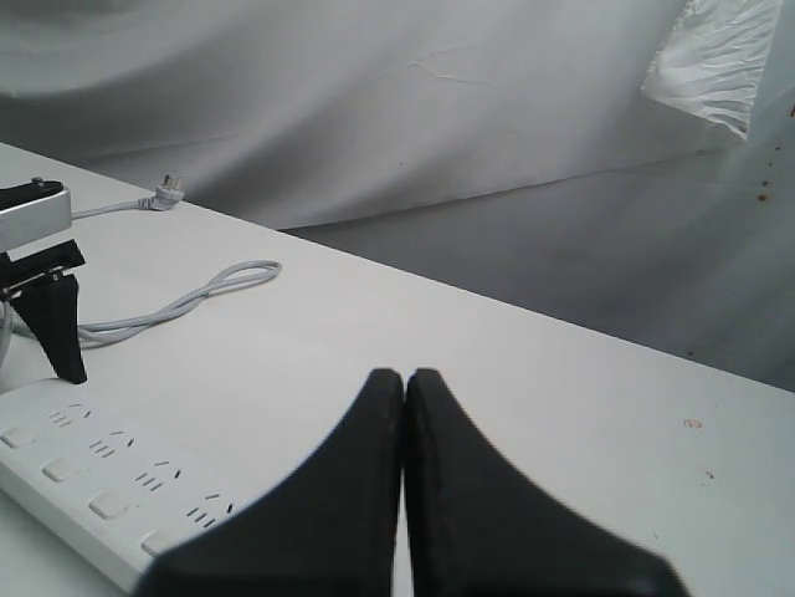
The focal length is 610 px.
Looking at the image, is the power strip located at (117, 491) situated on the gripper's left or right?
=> left
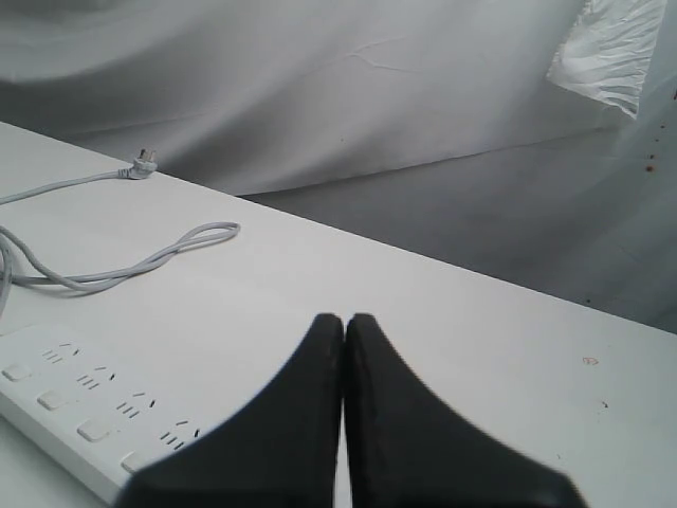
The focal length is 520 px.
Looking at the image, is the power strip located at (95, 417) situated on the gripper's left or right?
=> left
